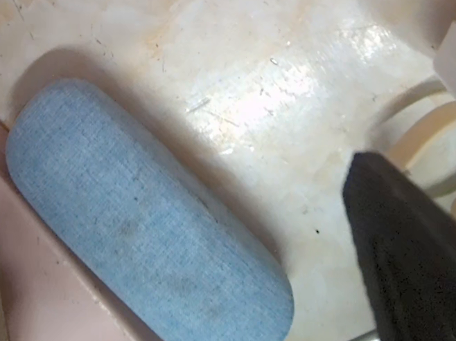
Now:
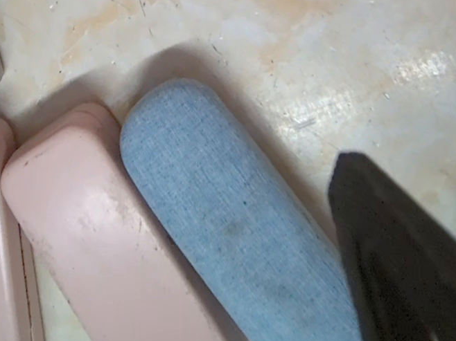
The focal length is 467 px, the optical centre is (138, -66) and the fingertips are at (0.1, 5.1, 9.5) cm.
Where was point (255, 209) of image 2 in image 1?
[147, 203]
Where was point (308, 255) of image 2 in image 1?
[208, 241]
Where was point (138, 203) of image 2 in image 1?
[33, 218]
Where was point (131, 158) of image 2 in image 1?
[17, 171]
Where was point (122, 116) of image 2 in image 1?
[10, 129]
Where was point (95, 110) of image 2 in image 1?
out of view
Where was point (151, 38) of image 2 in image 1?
[33, 42]
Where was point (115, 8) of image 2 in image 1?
out of view
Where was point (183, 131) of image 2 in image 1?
[64, 135]
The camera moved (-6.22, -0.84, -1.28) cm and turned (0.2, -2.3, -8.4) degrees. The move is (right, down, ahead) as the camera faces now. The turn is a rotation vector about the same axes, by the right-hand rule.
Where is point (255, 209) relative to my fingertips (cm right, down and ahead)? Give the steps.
In image 1: (147, 203)
Lens distortion: small
Without the rotation = (147, 203) rotated by (-0.2, 2.3, 8.4) degrees = (126, 205)
Parallax in x = 126 - 255 = -129 px
Pixels from centre = 126 - 138 = -12 px
Depth = (focal length * move right - pixels from centre * move ahead) / parallax = (467 * (-6.22) - (-12) * (-1.28)) / (-129) = (-2904.74 - 15.36) / (-129) = -2920.1 / (-129) = 22.6 cm
Right of the camera ≈ 5.7 cm
Down from the camera ≈ 12.5 cm
Offset = (right, down, depth) - fingertips = (5.7, 12.5, 22.6) - (0.1, 5.1, 9.5) = (5.6, 7.4, 13.1) cm
Between the fingers? no
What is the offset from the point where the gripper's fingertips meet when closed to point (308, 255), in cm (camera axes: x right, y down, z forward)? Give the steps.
In image 1: (208, 241)
Lens distortion: small
Without the rotation = (208, 241) rotated by (-0.2, 2.3, 8.4) degrees = (181, 253)
Parallax in x = 181 - 308 = -127 px
Pixels from centre = 181 - 138 = 43 px
Depth = (focal length * move right - pixels from centre * move ahead) / parallax = (467 * (-6.22) - 43 * (-1.28)) / (-127) = (-2904.74 - (-55.04)) / (-127) = -2849.7 / (-127) = 22.4 cm
Right of the camera ≈ 8.1 cm
Down from the camera ≈ 14.4 cm
Offset = (right, down, depth) - fingertips = (8.1, 14.4, 22.4) - (0.1, 5.1, 9.5) = (8.0, 9.3, 12.9) cm
Between the fingers? no
